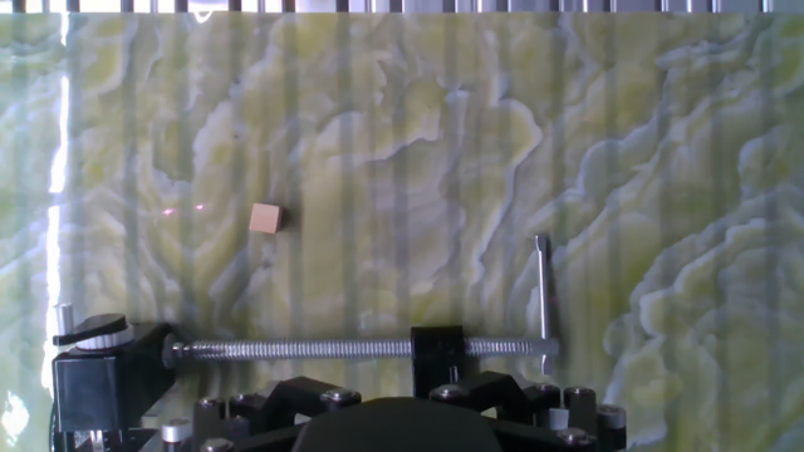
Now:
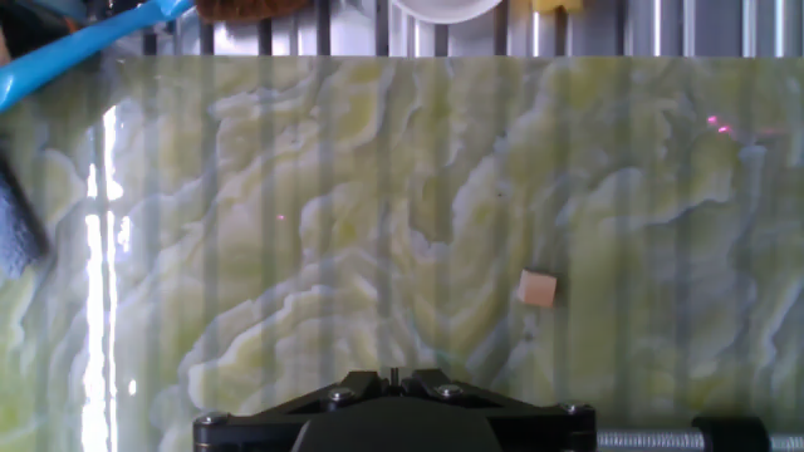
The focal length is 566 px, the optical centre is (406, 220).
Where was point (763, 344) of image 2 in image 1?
[472, 263]
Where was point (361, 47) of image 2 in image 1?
[108, 4]
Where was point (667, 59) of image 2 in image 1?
[381, 15]
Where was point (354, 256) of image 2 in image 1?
[103, 195]
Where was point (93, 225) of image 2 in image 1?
out of view
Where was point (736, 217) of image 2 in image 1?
[445, 153]
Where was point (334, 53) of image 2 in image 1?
[83, 10]
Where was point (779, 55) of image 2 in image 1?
[479, 11]
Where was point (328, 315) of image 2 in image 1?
[79, 251]
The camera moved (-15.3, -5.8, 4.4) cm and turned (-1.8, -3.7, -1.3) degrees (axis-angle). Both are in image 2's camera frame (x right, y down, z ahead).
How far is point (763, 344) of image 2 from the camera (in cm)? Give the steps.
In image 1: (472, 263)
Lens distortion: small
With the camera's turn undone = (472, 263) rotated by (1.8, 3.7, 1.3) degrees = (508, 247)
Parallax in x = 508 − 763 = -255 px
Pixels from centre = 508 − 406 = 102 px
Depth = (focal length × move right − pixels from centre × move ahead) ÷ parallax = (566 × (-15.3) − 102 × 4.4) ÷ (-255) = (-8659.8 − 448.8) ÷ (-255) = -9108.6 ÷ (-255) = 35.7 cm
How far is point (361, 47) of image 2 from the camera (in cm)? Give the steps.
In image 1: (108, 4)
Lens distortion: small
With the camera's turn undone = (108, 4) rotated by (1.8, 3.7, 1.3) degrees = (155, -16)
Parallax in x = 155 − 361 = -206 px
Pixels from centre = 155 − 406 = -251 px
Depth = (focal length × move right − pixels from centre × move ahead) ÷ parallax = (566 × (-15.3) − (-251) × 4.4) ÷ (-206) = (-8659.8 − (-1104.4)) ÷ (-206) = -7555.4 ÷ (-206) = 36.7 cm
